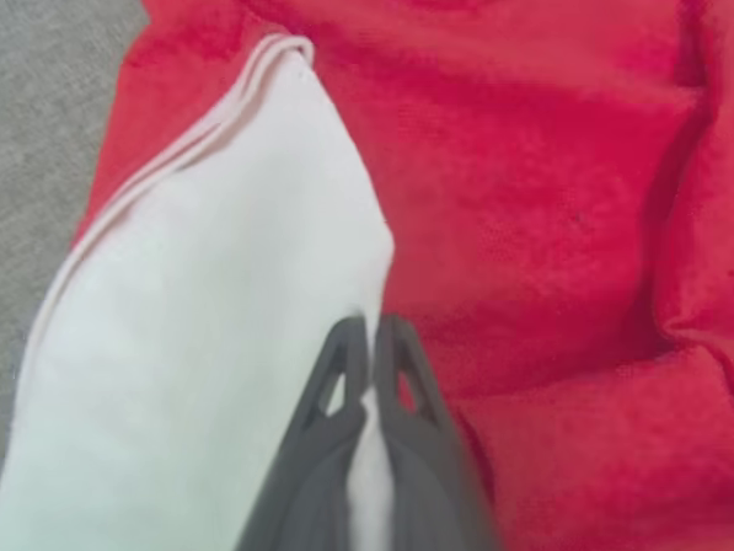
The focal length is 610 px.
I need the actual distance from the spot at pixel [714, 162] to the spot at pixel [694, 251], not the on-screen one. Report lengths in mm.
Approximately 23mm.
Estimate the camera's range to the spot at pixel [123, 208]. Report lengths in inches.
Approximately 5.1in.
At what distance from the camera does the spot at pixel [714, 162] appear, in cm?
Approximately 14.1cm.
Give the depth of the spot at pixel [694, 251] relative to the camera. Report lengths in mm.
Approximately 138mm.
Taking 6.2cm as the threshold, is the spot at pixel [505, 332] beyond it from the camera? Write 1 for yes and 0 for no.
1
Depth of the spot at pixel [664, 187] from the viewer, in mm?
Approximately 154mm.
